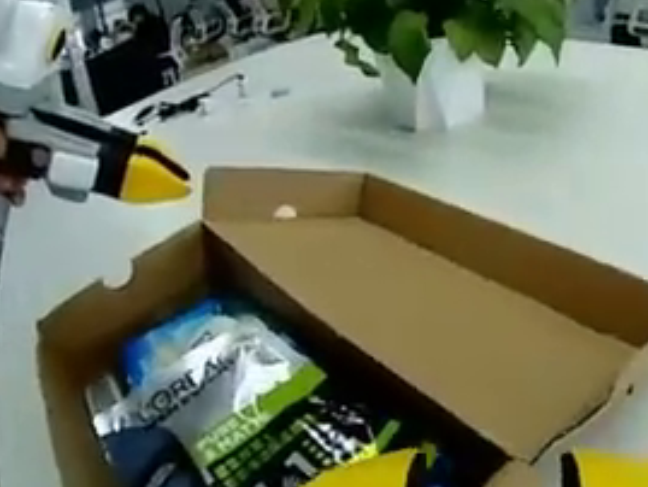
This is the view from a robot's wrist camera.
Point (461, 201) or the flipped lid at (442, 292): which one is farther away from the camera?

Point (461, 201), it's more distant.

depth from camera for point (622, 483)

Roughly 7.1 cm.

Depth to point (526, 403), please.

About 18.2 cm from the camera.

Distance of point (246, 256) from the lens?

Around 31.1 cm.

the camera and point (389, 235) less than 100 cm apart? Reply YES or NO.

YES

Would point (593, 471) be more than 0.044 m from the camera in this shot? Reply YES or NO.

YES

